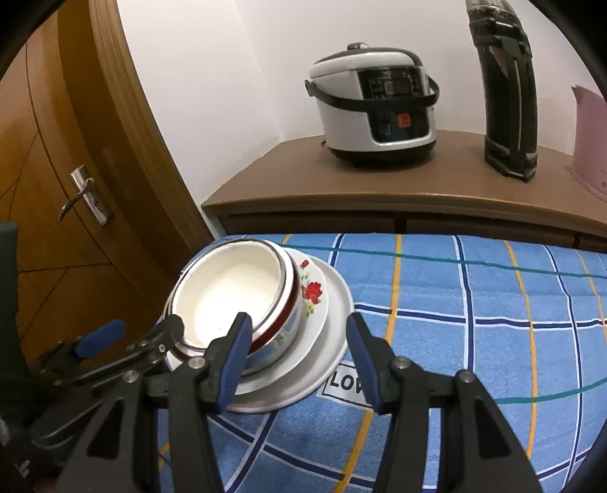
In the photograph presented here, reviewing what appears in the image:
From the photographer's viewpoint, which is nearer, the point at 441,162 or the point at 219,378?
the point at 219,378

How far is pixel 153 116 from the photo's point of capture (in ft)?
0.974

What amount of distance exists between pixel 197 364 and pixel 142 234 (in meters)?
0.539

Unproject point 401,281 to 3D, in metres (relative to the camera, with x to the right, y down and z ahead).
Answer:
(0.111, 0.024, 0.229)

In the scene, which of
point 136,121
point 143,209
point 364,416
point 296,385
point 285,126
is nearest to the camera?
point 364,416

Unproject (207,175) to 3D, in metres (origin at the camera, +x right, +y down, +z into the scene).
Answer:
(-0.187, -0.178, 0.443)

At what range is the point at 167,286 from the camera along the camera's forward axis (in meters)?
0.594

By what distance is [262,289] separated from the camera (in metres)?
0.191

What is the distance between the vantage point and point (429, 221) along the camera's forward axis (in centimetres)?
28.5

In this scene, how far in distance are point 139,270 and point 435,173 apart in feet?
2.230

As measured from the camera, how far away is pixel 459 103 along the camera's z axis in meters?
0.394

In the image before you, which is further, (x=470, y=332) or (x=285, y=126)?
(x=285, y=126)

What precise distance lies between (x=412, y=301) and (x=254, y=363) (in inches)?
6.27

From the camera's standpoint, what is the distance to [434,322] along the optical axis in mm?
185

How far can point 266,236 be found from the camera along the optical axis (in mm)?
368

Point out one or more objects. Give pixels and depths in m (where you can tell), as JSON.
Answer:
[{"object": "tablecloth", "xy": [474, 341], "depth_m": 0.155}, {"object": "white rice cooker", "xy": [376, 110], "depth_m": 0.266}, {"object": "brown sideboard", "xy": [379, 190], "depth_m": 0.294}, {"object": "black flask", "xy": [508, 95]}, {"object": "bowls", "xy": [231, 284], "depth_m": 0.211}]

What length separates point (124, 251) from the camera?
18.35 inches

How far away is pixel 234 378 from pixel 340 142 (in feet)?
1.192
